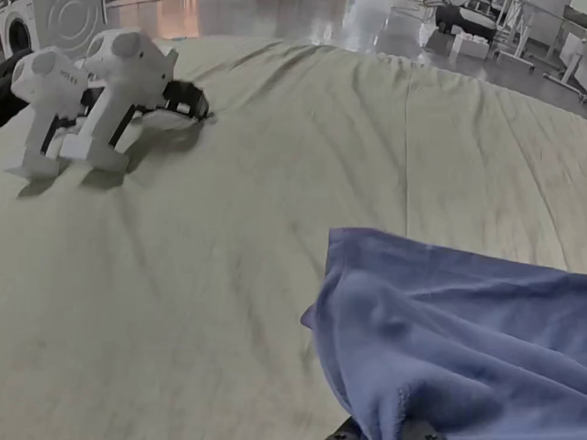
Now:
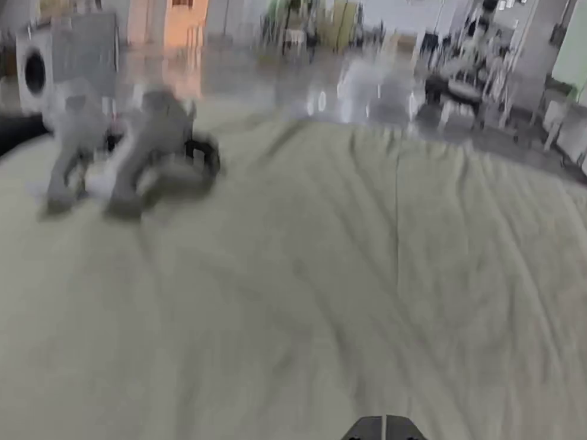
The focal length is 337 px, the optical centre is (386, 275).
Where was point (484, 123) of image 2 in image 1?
[499, 53]
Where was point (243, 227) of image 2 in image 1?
[233, 180]
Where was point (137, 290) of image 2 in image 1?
[121, 265]
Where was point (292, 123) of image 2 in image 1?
[290, 55]
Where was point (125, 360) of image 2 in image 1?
[113, 347]
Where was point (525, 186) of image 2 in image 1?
[545, 123]
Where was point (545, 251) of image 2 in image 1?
[568, 198]
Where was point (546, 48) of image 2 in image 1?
out of view
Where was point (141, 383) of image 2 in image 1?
[130, 372]
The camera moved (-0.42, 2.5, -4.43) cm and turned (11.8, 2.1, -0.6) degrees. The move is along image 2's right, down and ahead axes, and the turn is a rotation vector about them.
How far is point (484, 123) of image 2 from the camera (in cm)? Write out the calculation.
Match in image 1: (499, 53)
Lens distortion: too large to triangulate
Estimated depth ≈ 355.7 cm
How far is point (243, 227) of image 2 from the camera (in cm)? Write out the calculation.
Match in image 1: (233, 180)
Lens distortion: too large to triangulate
Estimated depth ≈ 41.0 cm
